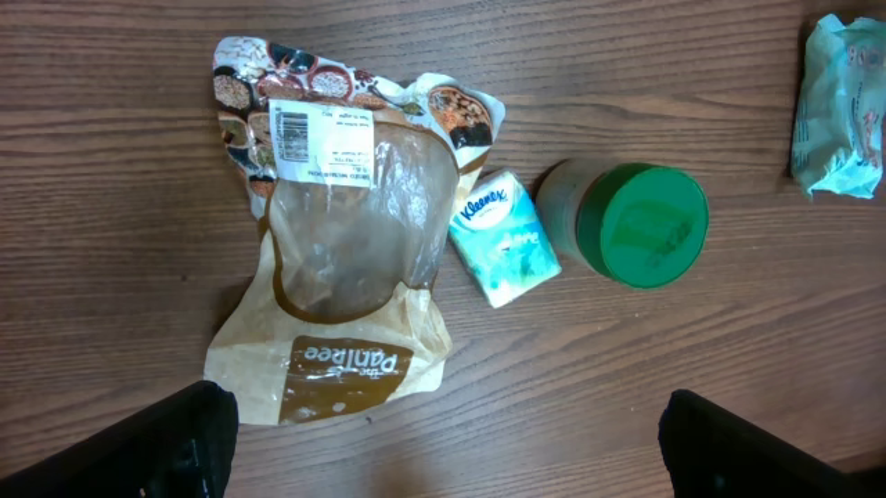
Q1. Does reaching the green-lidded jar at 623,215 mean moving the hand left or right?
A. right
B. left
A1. A. right

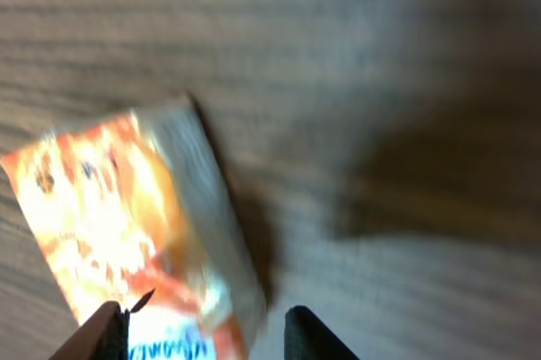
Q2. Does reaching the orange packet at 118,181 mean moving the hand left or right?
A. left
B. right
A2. A. left

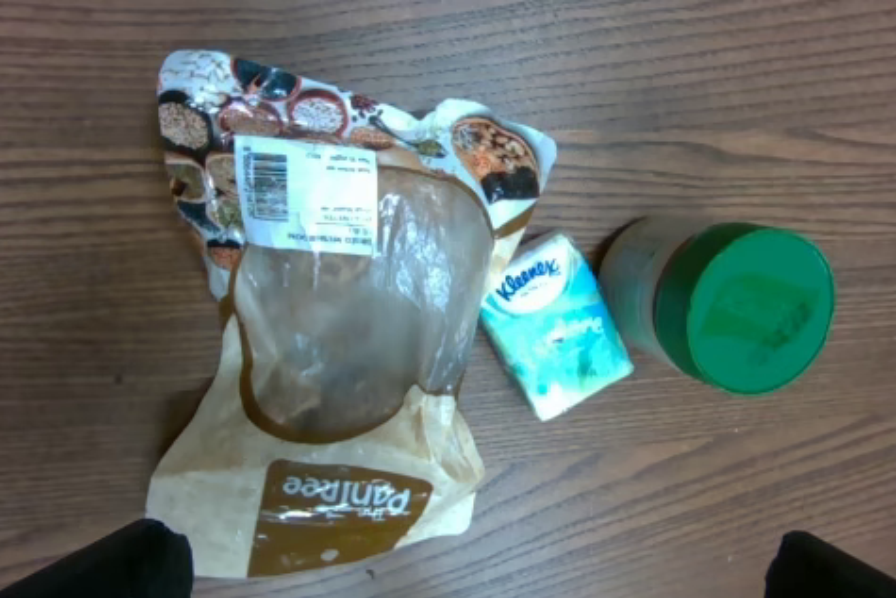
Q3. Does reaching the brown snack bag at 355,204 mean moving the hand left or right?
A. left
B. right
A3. A. left

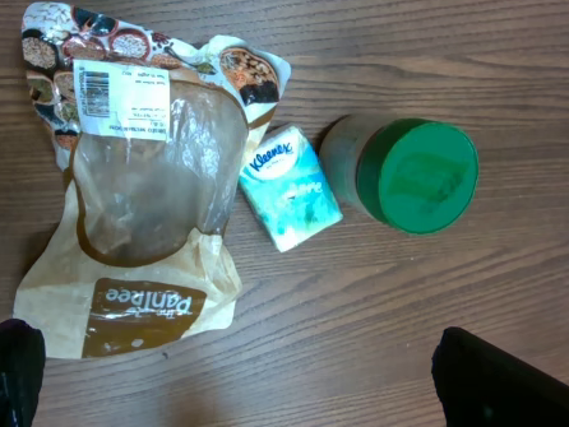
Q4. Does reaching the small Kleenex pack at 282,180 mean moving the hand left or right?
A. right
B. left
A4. A. right

